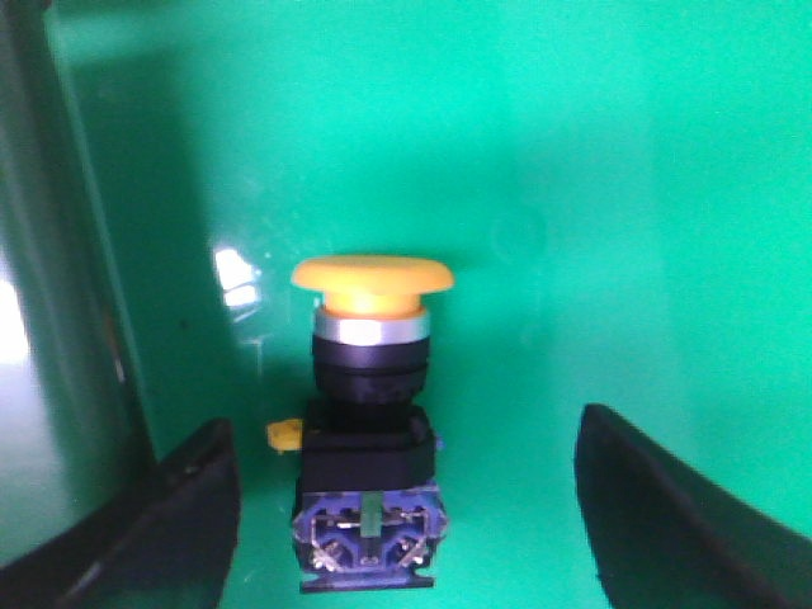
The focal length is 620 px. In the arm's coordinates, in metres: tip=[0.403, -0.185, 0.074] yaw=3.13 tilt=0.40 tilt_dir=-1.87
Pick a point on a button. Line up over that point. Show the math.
Button: at (371, 432)
Spot straight below the gripper: (406, 444)
Error right in the picture ≈ -0.007 m
Error up in the picture ≈ 0.003 m
Picture right, in the arm's axes = (cos(yaw), sin(yaw)) = (cos(3.13), sin(3.13)) = (-1.000, 0.012)
Picture up, in the arm's axes = (-sin(yaw), cos(yaw)) = (-0.012, -1.000)
Move = error right × picture right + error up × picture up = -0.007 × (-1.000, 0.012) + 0.003 × (-0.012, -1.000) = (0.007, -0.003) m
New position = tip + move = (0.403, -0.185) + (0.007, -0.003) = (0.410, -0.188) m
Distance to move = √(0.007² + (-0.003)²) = 0.008 m
Lined up before moving (within 0.02 m)? 0.008 < 0.02, so yes
